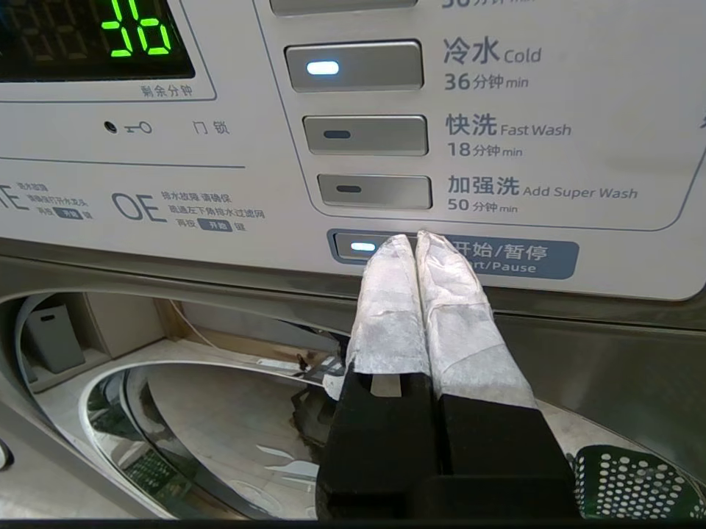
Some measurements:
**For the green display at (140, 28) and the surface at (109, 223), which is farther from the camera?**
The surface at (109, 223).

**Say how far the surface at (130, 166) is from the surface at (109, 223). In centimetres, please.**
Approx. 3.3cm.

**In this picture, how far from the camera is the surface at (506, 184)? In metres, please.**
Approx. 0.112m.

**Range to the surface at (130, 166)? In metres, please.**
Approx. 0.143m.

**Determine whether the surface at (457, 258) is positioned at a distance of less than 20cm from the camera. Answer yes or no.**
Yes.

